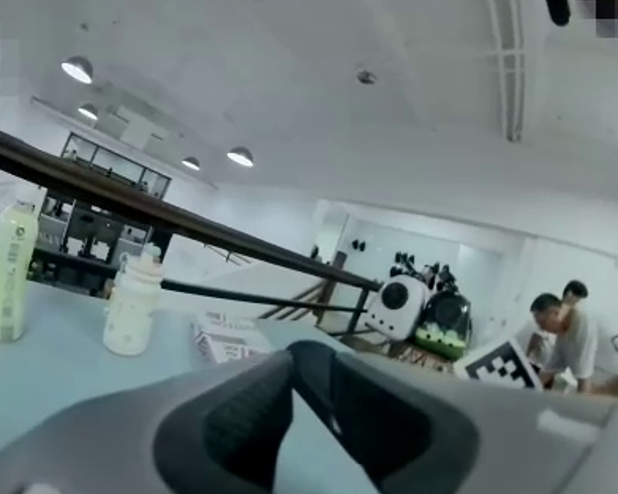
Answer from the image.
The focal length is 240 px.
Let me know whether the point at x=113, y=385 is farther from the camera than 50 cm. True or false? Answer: false
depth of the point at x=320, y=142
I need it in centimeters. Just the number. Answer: 468
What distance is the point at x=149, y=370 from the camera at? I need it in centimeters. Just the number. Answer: 34
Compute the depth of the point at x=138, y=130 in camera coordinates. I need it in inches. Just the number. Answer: 192
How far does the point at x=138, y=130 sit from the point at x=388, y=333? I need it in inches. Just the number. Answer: 271
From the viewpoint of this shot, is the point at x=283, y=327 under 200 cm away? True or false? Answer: true
